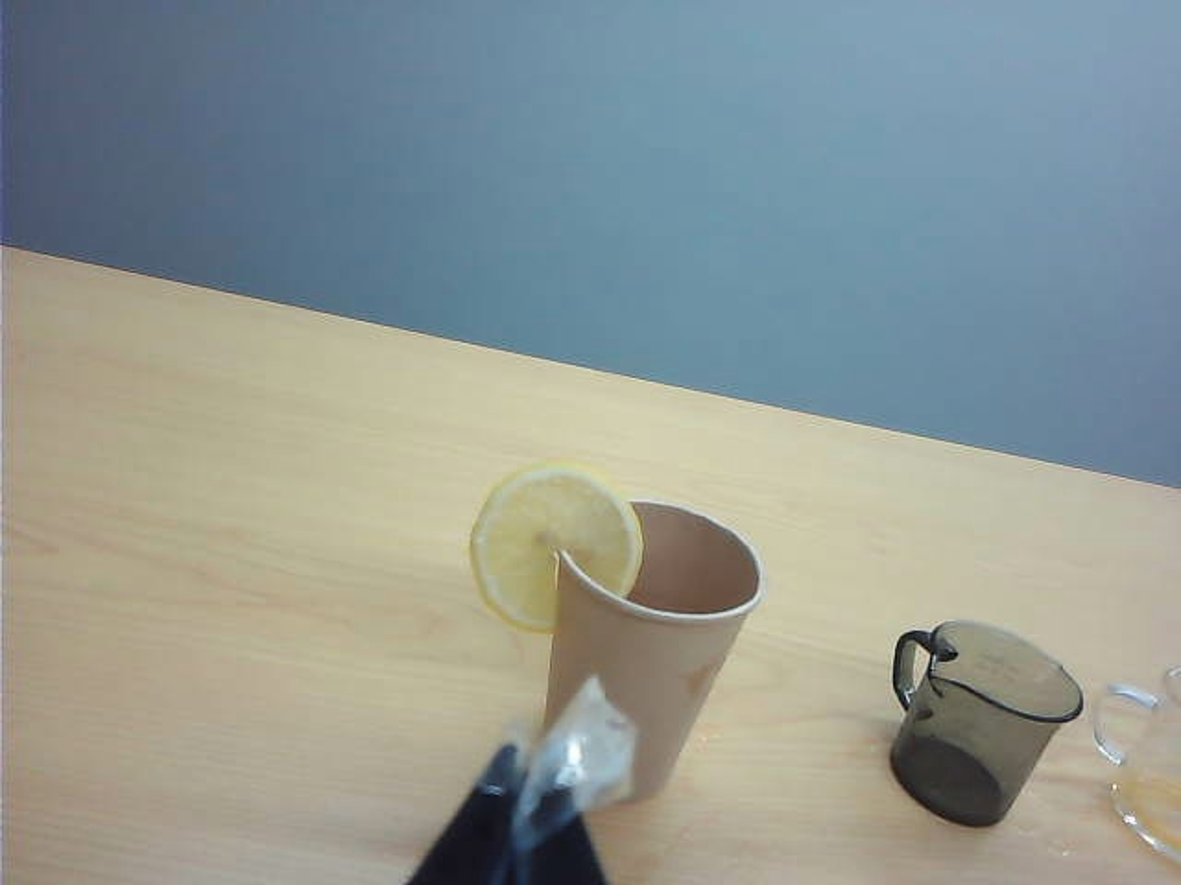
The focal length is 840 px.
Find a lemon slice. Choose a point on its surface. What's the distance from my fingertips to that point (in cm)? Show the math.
Where the fingertips would meet: pixel (524, 780), depth: about 9.5 cm
Lemon slice: pixel (550, 507), depth: about 28.4 cm
Ahead = object depth - fingertip depth = 28.4 - 9.5 = 18.9 cm
Right of the fingertips: about -1.0 cm
Down from the fingertips: about -1.6 cm
Total distance = sqrt(ahead^2 + right^2 + down^2) = sqrt(18.9^2 + (-1.0)^2 + (-1.6)^2) = 19.0 cm
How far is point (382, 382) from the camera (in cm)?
60.3
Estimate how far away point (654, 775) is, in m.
0.298
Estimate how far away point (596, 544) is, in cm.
28.8
